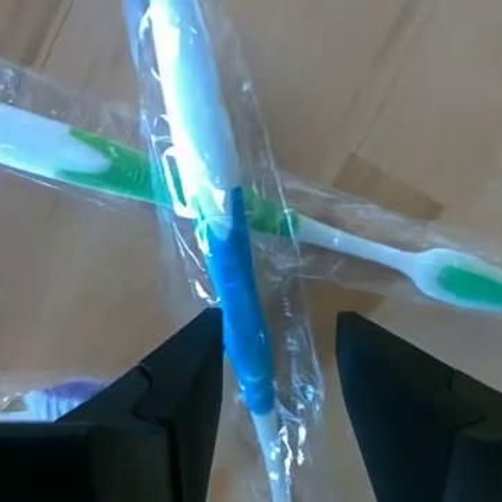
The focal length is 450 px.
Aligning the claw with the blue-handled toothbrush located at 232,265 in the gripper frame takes 0.4 inches left and 0.7 inches up.
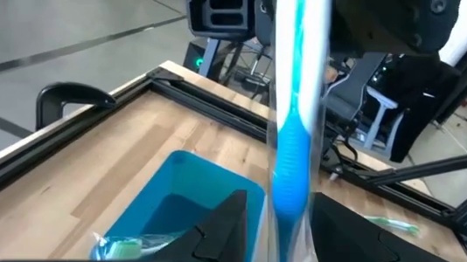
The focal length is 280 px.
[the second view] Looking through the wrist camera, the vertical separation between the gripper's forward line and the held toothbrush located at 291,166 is 1.0 inches up.
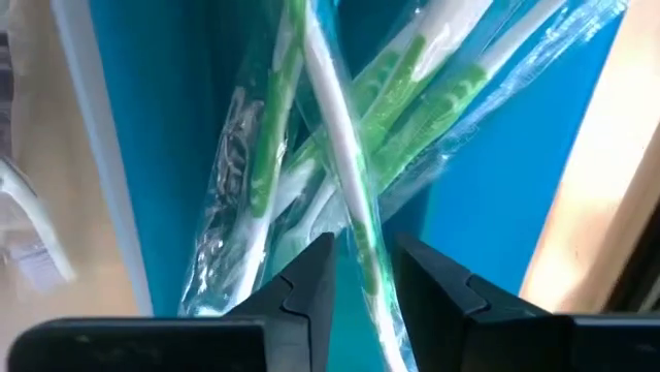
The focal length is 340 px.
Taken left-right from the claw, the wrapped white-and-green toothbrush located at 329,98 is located 0.5 inches left.
